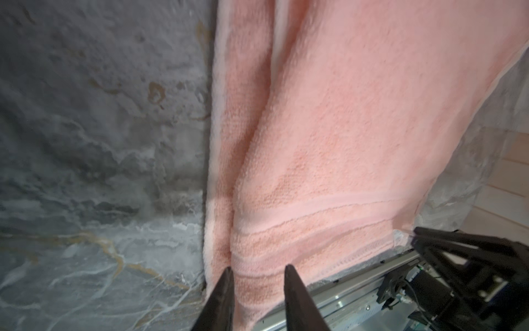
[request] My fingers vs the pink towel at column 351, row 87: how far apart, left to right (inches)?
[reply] Maybe 2.2 inches right.
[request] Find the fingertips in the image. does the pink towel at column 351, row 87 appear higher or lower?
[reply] In the image, the pink towel at column 351, row 87 appears higher than the fingertips.
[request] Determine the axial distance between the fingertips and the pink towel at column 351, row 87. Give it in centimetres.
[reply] Approximately 5.8 centimetres.
